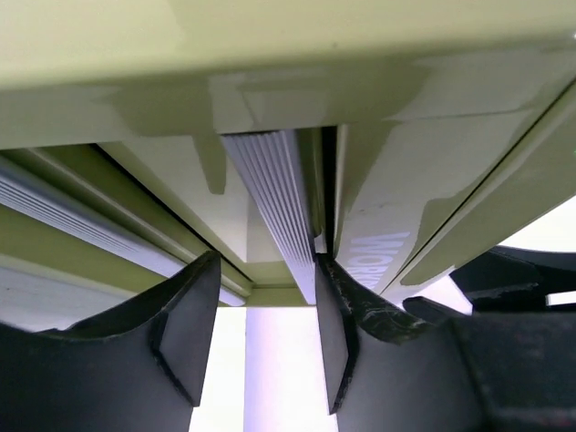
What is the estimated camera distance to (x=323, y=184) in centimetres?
8.7

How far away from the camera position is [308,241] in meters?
0.118

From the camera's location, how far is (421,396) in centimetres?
4.7

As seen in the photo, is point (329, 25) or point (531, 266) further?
point (531, 266)

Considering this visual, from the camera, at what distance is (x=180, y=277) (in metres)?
0.109

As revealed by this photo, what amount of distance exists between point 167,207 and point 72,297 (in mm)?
112

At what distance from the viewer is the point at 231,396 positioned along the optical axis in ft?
1.659

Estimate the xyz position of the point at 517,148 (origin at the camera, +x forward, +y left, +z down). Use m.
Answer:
(0.063, -0.040, -0.012)

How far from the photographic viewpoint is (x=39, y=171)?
0.081 meters

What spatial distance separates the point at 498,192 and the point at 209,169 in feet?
0.230

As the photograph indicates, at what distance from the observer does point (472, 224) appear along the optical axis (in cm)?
9.9

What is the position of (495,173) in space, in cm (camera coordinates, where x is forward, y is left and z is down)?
(7.2, -4.2, -0.8)

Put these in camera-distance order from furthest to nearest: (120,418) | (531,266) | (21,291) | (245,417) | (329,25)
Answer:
(245,417) → (531,266) → (21,291) → (120,418) → (329,25)

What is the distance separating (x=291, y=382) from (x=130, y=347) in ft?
2.017

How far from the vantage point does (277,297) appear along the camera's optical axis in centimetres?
28.8

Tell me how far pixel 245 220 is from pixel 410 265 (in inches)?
2.72

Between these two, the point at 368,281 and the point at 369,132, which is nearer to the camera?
the point at 369,132

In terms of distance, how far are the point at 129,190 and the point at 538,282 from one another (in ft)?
0.836

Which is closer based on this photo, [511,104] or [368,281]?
[511,104]

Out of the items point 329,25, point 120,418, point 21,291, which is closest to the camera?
point 329,25

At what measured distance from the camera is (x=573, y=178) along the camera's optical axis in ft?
0.238

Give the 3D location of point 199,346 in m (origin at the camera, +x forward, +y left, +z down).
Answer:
(0.112, 0.028, 0.041)

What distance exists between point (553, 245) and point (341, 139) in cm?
72.7
